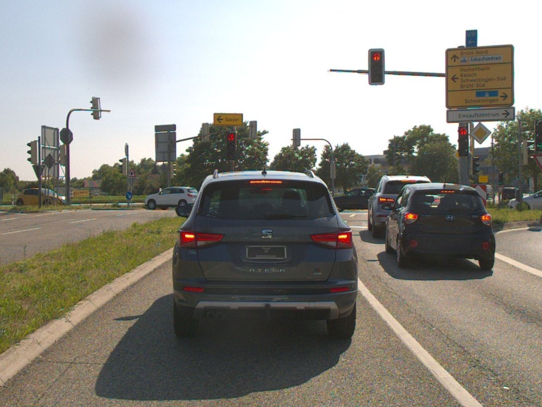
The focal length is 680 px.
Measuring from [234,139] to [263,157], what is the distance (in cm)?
393

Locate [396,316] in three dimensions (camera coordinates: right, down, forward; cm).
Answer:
(140, 120, 772)

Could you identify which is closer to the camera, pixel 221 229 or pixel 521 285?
pixel 221 229

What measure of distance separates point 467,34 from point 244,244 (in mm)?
23257

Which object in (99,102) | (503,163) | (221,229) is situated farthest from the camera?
(503,163)

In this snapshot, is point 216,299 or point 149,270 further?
point 149,270

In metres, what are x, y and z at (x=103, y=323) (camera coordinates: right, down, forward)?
(-1.79, 1.22, 7.17)

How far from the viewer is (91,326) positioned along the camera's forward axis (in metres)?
7.04

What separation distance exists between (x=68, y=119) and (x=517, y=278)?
3180 cm

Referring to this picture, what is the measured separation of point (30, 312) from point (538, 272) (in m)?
8.63

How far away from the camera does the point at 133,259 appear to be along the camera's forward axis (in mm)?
11663

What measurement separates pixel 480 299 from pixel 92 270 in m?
5.47

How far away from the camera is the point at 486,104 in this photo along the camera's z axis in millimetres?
26423

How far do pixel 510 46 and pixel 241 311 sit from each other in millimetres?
23127

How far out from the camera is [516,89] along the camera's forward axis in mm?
26082

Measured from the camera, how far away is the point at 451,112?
88.1ft

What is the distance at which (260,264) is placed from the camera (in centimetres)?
603

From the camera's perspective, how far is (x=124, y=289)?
939 cm

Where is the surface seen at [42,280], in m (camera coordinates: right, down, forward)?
(-2.91, 0.94, 8.52)

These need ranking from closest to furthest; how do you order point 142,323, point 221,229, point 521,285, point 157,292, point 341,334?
point 221,229 < point 341,334 < point 142,323 < point 157,292 < point 521,285

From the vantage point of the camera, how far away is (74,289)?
8102 mm

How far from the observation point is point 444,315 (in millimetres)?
7952
